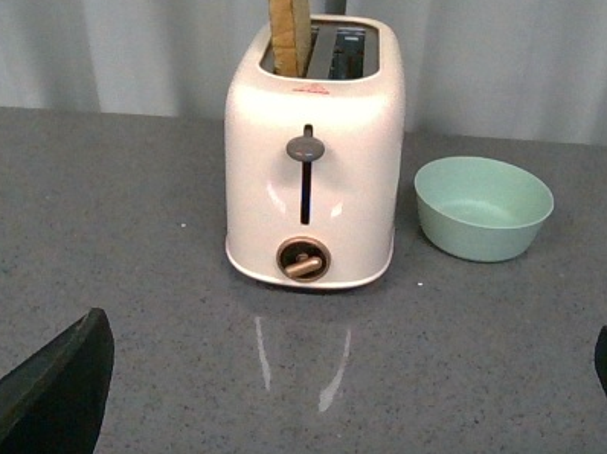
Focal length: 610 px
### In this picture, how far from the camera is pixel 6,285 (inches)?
Roughly 18.9 in from the viewpoint.

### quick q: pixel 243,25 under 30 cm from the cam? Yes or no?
No

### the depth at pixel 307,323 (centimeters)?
Depth: 45.6 cm.

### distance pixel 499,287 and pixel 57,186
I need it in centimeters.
I'd say 43.4 cm.

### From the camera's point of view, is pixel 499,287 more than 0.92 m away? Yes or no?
No

